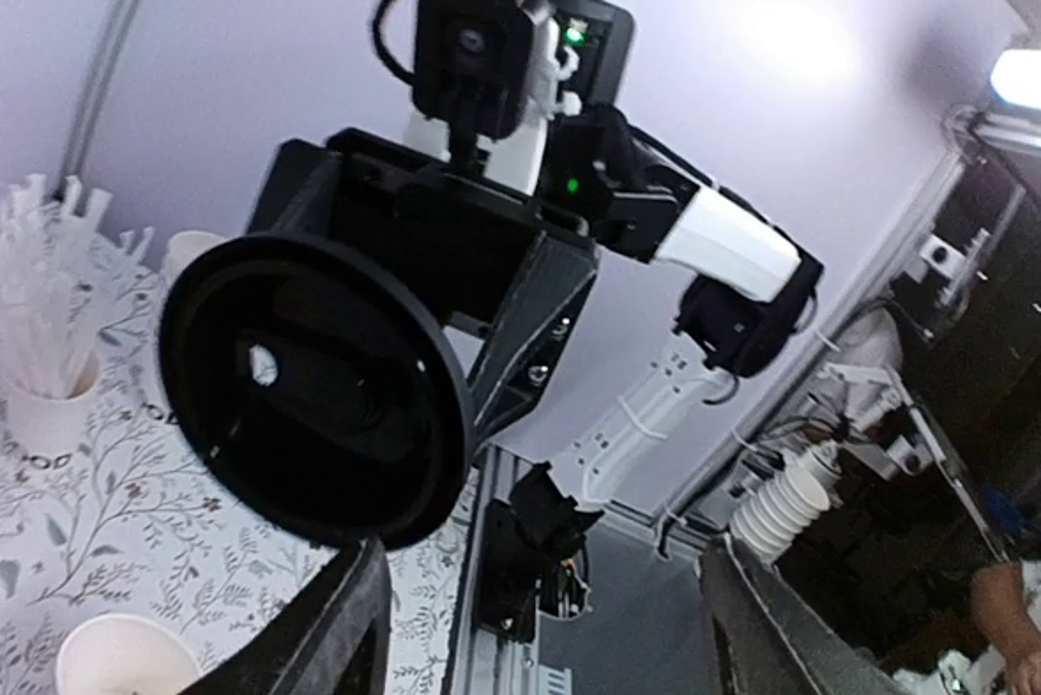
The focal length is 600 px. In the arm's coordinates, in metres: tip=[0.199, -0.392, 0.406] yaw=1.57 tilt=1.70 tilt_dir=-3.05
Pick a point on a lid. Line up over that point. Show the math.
Lid: at (310, 388)
Going straight down, the gripper lands: below the image
Offset right in the image ~ -0.054 m
Offset up in the image ~ 0.053 m
Image right, in the arm's axes = (cos(yaw), sin(yaw)) = (cos(1.57), sin(1.57)) = (0.001, 1.000)
Image up, in the arm's axes = (-sin(yaw), cos(yaw)) = (-1.000, 0.001)
Move = offset right * image right + offset up * image up = -0.054 * (0.001, 1.000) + 0.053 * (-1.000, 0.001) = (-0.053, -0.054) m
Target = tip + move = (0.199, -0.392) + (-0.053, -0.054) = (0.146, -0.446) m
Distance to move = sqrt((-0.053)**2 + (-0.054)**2) = 0.076 m
Lined up to begin with (within 0.02 m)? 0.076 >= 0.02, so no
